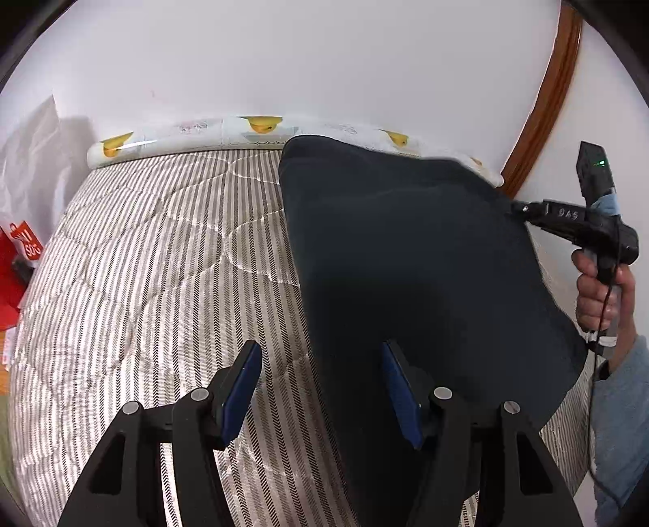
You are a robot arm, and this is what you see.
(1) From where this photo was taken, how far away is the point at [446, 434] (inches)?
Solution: 2.1 inches.
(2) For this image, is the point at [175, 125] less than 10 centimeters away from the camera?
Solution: No.
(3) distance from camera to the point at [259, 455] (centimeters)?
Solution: 11.7 centimeters.
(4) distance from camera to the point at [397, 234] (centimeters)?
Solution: 17.3 centimeters.
